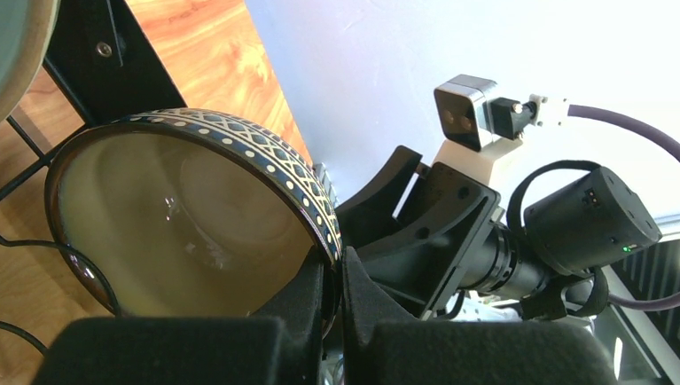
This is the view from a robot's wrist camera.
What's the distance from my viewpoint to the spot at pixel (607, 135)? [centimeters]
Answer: Looks like 60.9 centimeters.
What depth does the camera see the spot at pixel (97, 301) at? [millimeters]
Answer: The depth is 166 millimeters.
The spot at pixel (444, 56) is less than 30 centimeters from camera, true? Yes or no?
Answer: No
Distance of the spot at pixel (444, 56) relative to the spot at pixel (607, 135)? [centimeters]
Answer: Roughly 29.7 centimeters.
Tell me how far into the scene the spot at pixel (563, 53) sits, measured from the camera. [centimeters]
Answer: The depth is 55.0 centimeters.
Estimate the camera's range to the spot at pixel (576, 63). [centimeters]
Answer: That's 55.6 centimeters.
